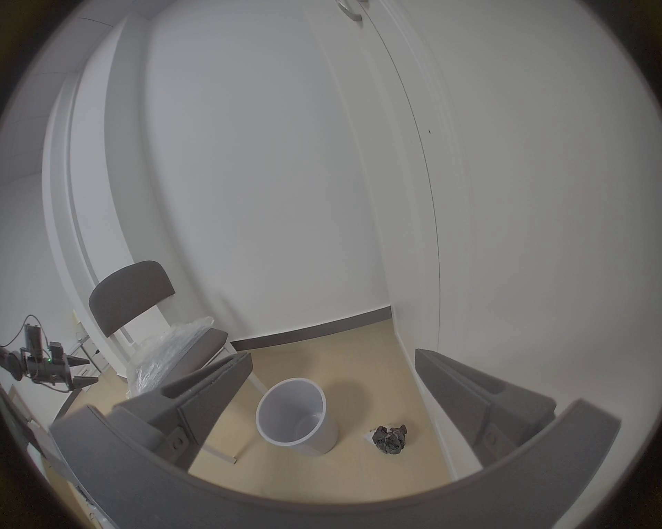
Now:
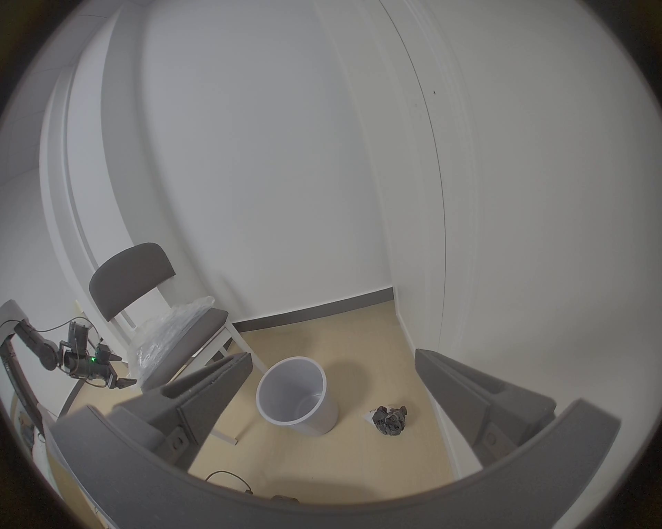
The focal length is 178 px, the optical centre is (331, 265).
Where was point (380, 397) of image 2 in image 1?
[380, 417]
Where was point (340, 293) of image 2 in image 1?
[339, 313]
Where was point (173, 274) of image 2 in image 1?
[172, 292]
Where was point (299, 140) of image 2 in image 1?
[298, 164]
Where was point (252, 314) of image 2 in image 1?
[251, 333]
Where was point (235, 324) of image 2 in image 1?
[234, 343]
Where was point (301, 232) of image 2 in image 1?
[299, 254]
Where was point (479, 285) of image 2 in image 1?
[468, 314]
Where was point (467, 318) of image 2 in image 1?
[459, 343]
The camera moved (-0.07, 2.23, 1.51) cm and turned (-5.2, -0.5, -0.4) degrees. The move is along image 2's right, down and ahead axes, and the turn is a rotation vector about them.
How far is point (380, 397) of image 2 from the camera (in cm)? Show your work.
Match in image 1: (380, 417)
Lens distortion: too large to triangulate
Depth by eye: about 55.5 cm
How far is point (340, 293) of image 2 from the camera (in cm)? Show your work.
Match in image 1: (339, 313)
Lens distortion: small
Corrected for the turn = (339, 313) rotated by (5.2, 0.5, 0.4) degrees = (340, 296)
Parallax in y = 296 - 293 = 3 px, too small to triangulate
Depth by eye: about 99.0 cm
